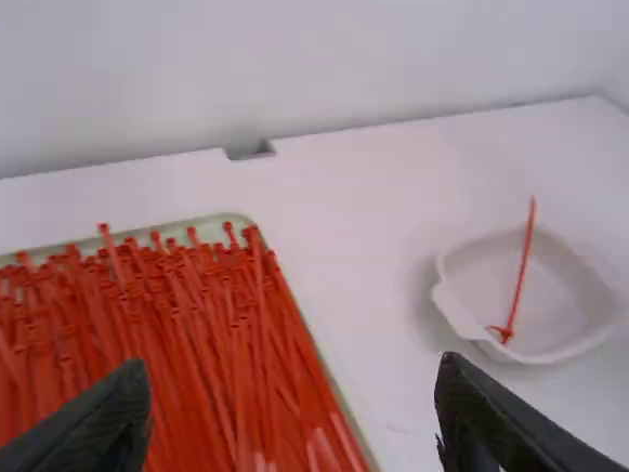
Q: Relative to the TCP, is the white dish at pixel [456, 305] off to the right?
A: Yes.
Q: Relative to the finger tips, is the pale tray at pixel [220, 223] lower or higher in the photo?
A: The pale tray at pixel [220, 223] is higher in the photo.
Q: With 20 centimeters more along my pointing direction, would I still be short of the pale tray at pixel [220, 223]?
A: Yes.
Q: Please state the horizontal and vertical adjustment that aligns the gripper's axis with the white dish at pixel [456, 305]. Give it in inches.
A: Move the gripper 5.9 inches right and 6.4 inches down.
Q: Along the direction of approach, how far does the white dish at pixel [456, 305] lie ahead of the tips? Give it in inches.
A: Approx. 9.5 inches.
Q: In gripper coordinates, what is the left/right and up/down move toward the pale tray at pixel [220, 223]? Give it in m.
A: To center the pale tray at pixel [220, 223] on the tool axis, the gripper moves 0.077 meters left and 0.125 meters down.
